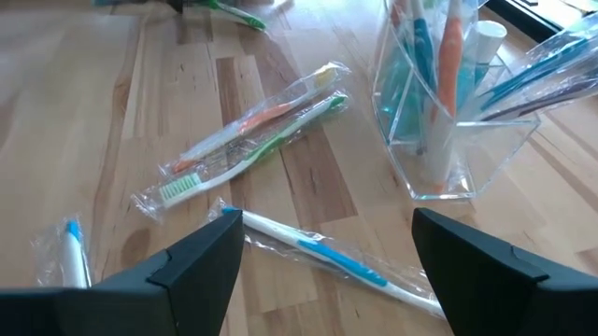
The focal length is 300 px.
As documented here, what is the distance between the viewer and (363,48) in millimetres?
370

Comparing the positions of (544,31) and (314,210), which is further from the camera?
(544,31)

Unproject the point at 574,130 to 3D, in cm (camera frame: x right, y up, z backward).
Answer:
(25.8, 3.6, -28.6)

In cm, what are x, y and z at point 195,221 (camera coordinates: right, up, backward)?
(-7.7, -3.8, -21.5)

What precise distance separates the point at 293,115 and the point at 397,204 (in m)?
0.125

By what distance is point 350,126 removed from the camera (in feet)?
0.922

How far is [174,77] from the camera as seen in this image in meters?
0.321

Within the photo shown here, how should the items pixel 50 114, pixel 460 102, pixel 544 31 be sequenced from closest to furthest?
pixel 460 102 < pixel 50 114 < pixel 544 31

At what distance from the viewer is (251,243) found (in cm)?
20.5

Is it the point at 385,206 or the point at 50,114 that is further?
the point at 50,114

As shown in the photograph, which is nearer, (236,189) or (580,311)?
(580,311)

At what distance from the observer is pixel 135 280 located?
0.192 feet

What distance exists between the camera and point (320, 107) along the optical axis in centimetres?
28.4

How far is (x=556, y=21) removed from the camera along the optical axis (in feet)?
1.246

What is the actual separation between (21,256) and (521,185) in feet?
1.203

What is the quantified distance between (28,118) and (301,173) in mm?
259

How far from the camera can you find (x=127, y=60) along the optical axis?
339 mm

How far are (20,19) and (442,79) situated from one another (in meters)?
0.514

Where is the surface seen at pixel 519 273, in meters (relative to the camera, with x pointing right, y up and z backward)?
(0.044, -0.022, -0.062)

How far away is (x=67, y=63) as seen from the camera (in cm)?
33.1

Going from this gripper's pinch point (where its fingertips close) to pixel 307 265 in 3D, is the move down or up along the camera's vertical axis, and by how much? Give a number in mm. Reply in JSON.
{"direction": "down", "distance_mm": 45}

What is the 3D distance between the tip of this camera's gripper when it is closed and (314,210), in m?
0.115

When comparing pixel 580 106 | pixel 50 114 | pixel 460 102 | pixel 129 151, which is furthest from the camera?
pixel 580 106

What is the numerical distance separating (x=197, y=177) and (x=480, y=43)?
0.210 meters

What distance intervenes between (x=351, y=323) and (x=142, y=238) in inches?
5.81

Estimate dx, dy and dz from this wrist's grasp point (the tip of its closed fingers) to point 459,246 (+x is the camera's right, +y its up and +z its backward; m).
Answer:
(0.030, -0.002, 0.030)

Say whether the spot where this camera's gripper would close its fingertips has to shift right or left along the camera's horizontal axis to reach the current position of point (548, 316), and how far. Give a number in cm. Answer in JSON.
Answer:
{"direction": "right", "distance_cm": 3.4}
